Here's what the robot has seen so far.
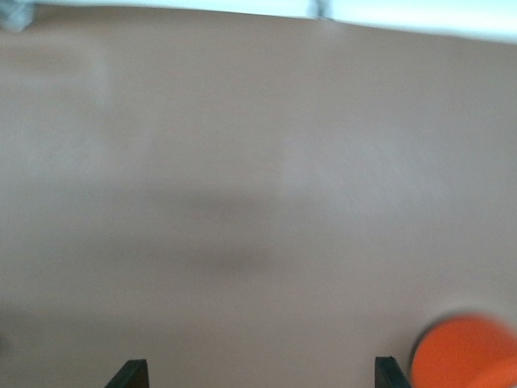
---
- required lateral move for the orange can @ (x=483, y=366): Right
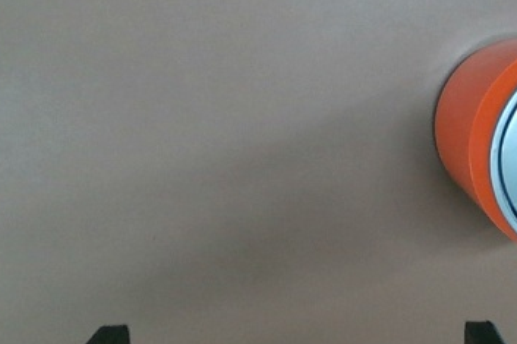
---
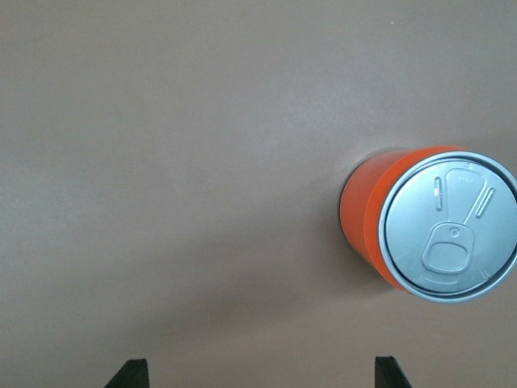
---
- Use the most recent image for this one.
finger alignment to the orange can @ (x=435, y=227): 172 mm to the right and 26 mm up
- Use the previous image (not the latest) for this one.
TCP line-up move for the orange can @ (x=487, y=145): 127 mm to the right and 14 mm up
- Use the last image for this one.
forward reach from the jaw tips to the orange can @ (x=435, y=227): 253 mm
